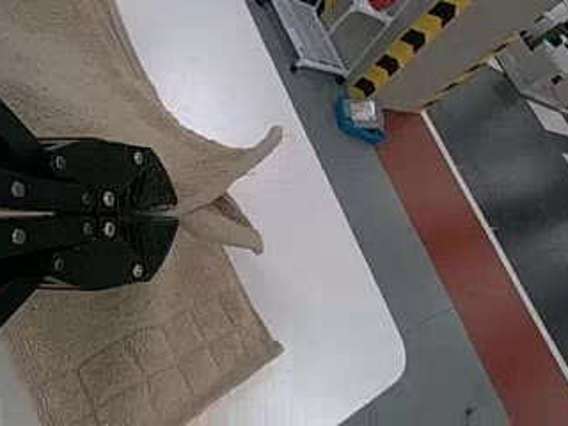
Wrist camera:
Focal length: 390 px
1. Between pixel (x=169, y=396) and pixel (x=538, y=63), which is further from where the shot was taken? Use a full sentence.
Comparing how far pixel (x=538, y=63) and pixel (x=169, y=396) are from the camera, the farther is pixel (x=538, y=63).
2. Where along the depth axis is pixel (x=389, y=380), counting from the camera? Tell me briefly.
By my estimate, pixel (x=389, y=380) is 39.9 cm from the camera.
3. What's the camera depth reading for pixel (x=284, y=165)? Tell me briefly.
Pixel (x=284, y=165) appears at a camera distance of 46.8 cm.
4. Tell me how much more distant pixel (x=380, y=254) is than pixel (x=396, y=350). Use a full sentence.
With pixel (x=396, y=350) set to zero depth, pixel (x=380, y=254) sits at 137.6 cm.
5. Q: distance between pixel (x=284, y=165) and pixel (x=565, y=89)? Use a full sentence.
The segment joining pixel (x=284, y=165) and pixel (x=565, y=89) has a length of 819.2 cm.
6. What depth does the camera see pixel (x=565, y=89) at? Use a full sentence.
The distance from the camera to pixel (x=565, y=89) comes out to 655.8 cm.
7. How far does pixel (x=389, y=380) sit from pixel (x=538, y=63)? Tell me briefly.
Straight-line distance, pixel (x=538, y=63) to pixel (x=389, y=380): 675.5 cm.
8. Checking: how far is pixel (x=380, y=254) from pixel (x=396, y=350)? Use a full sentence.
Taking depth into account, pixel (x=380, y=254) and pixel (x=396, y=350) are 141.7 cm apart.
